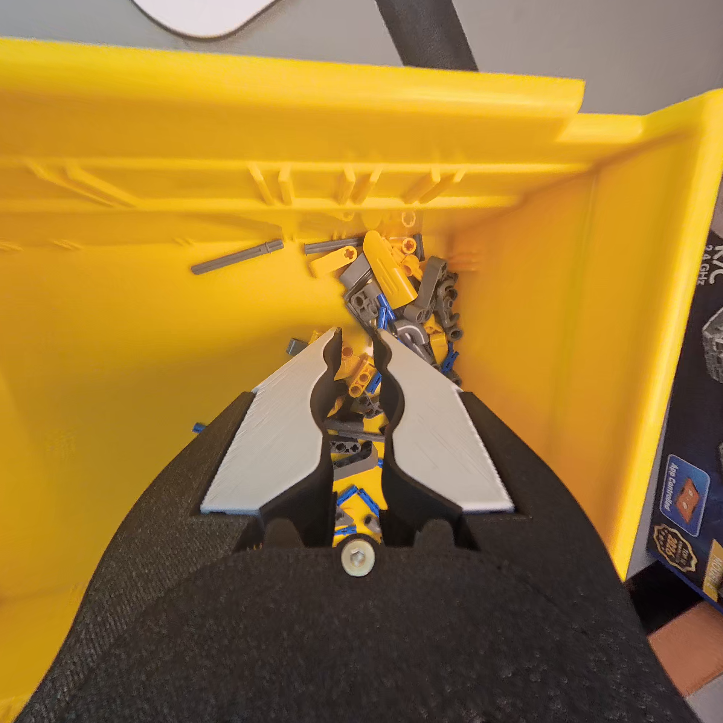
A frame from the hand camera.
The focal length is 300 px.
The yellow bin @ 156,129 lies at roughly 5.8 centimetres from the camera.
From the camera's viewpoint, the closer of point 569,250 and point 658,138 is point 658,138.
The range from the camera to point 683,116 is 6.5 centimetres.
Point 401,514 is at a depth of 7.5 centimetres.
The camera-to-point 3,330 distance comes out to 13.6 centimetres.
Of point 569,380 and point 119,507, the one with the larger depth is point 119,507.
